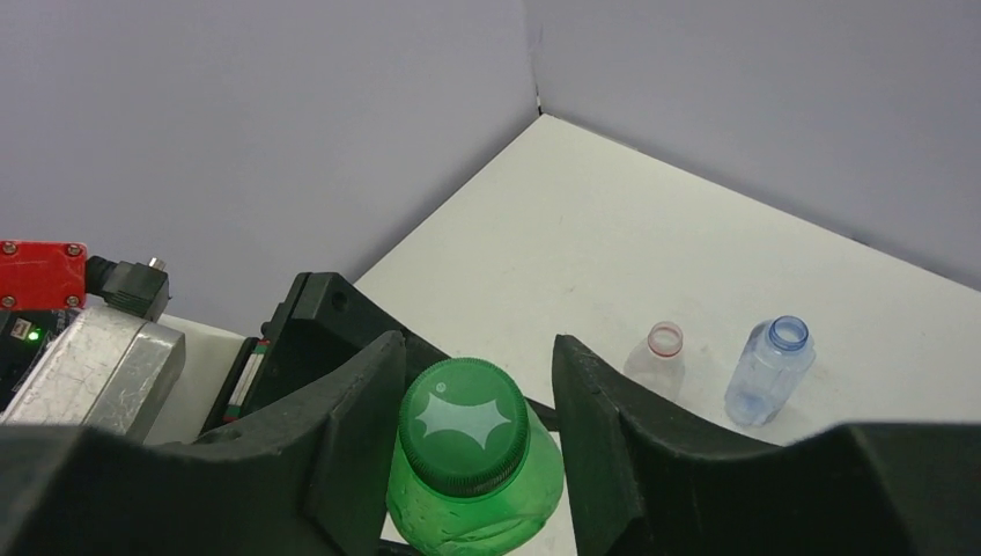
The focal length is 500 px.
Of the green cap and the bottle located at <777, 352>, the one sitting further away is the bottle.
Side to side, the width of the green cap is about 0.03 m.
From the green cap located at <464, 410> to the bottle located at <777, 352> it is 0.42 m.
